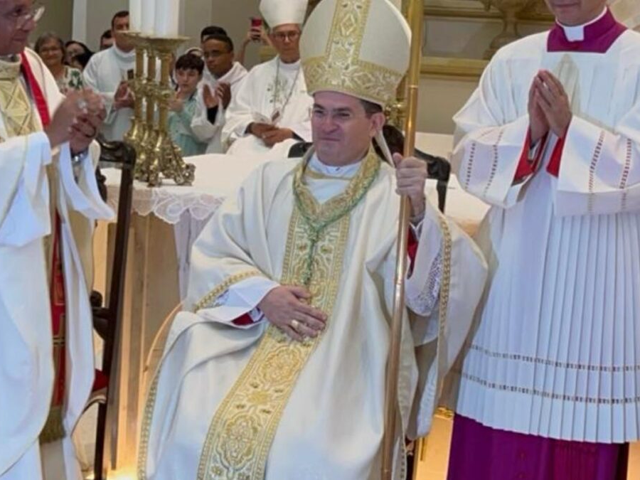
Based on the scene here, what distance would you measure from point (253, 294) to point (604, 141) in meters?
0.95

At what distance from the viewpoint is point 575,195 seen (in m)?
2.51

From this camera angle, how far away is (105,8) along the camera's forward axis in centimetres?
814

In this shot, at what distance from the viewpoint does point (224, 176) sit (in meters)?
3.82

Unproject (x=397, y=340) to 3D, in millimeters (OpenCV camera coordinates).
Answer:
(183, 238, 2456)

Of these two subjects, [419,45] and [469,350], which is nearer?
[419,45]

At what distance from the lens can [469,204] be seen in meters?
3.57

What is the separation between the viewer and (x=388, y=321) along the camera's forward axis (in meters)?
2.69

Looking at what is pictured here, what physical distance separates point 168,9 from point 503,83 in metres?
1.23

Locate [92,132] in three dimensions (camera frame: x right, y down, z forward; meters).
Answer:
(-0.57, -0.27, 2.61)

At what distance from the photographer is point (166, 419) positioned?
8.79ft

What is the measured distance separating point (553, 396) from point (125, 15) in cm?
471

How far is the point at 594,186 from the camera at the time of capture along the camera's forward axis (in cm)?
249

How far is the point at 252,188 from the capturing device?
2865mm

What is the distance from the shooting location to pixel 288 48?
5237 mm

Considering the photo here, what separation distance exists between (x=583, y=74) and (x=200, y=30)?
5637 mm

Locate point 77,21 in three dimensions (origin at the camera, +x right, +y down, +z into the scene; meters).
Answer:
(-1.97, -1.77, 8.37)

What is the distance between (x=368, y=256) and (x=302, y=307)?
0.75 ft

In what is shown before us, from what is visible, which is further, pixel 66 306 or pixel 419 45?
pixel 66 306

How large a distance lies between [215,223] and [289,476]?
0.77 metres
